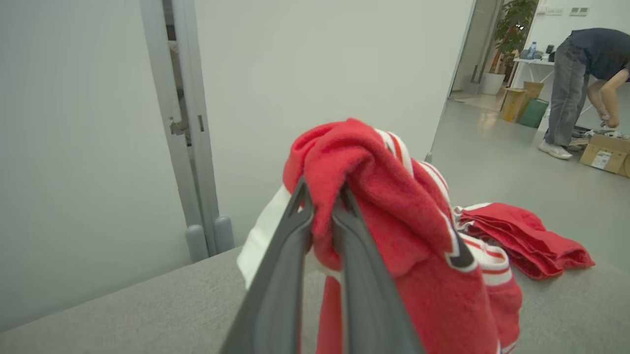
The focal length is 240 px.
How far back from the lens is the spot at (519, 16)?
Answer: Roughly 127.5 inches.
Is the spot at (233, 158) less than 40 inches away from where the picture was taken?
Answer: Yes
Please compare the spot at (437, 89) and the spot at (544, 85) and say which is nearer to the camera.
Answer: The spot at (437, 89) is the nearer one.
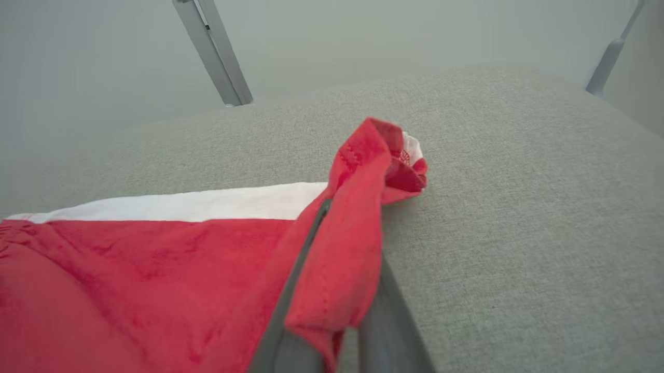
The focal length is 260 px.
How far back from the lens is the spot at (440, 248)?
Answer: Roughly 6.3 inches.
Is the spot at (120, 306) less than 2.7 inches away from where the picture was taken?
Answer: No
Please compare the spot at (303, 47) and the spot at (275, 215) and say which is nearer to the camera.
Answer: The spot at (275, 215) is the nearer one.
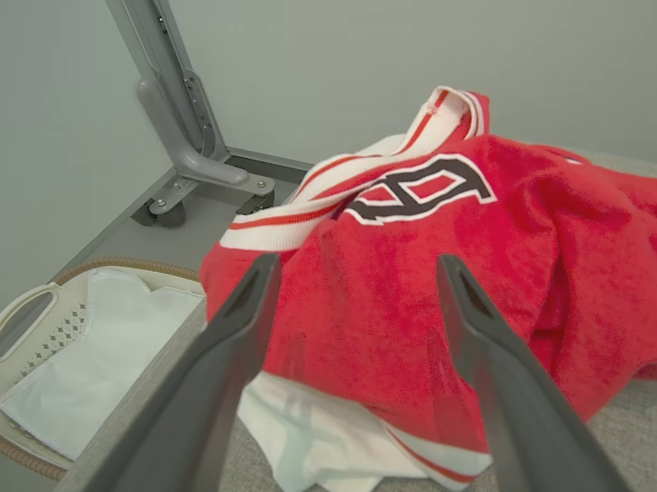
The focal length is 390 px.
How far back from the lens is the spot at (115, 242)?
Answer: Roughly 28.7 inches.
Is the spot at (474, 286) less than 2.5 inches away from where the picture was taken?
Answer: No
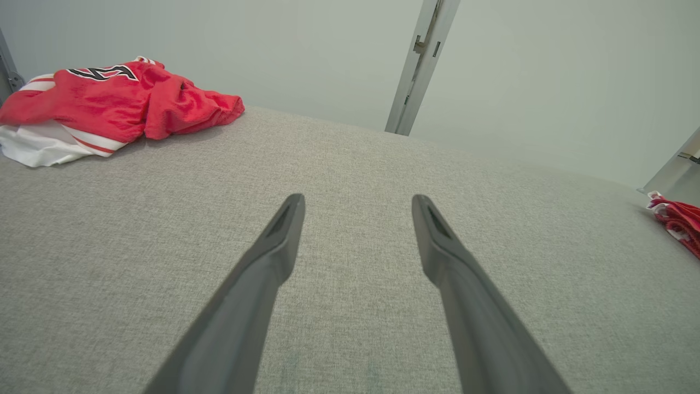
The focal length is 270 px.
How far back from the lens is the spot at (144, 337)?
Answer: Roughly 5.8 inches.
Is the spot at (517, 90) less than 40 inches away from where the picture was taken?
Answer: Yes
